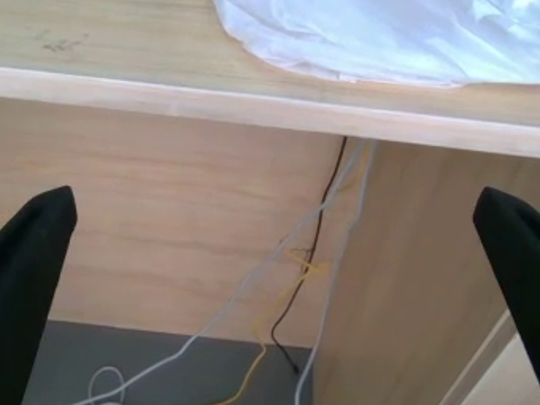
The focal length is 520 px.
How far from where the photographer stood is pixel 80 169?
906 millimetres

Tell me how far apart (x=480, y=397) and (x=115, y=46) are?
417 millimetres

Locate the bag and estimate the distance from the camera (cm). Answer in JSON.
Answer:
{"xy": [450, 0], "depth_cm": 26.6}

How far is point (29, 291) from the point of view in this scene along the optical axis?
0.332 feet

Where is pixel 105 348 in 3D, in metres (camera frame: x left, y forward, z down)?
(0.374, 1.175, 0.332)

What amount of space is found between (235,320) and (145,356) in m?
0.223

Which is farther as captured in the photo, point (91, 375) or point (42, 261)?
point (91, 375)

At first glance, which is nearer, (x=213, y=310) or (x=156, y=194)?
(x=156, y=194)

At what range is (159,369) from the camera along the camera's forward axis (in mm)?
1152

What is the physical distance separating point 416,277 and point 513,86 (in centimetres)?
34.5

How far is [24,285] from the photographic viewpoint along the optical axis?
0.323 feet

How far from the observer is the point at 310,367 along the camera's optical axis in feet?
3.860

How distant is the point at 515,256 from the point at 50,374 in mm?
1199

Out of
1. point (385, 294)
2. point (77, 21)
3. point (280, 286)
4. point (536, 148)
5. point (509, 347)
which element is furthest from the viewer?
point (280, 286)

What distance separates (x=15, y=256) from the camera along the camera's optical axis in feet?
0.328

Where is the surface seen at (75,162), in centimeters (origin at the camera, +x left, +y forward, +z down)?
(33.5, 89.8, -6.9)

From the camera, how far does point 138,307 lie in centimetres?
116.6

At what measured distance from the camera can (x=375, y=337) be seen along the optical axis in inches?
29.40
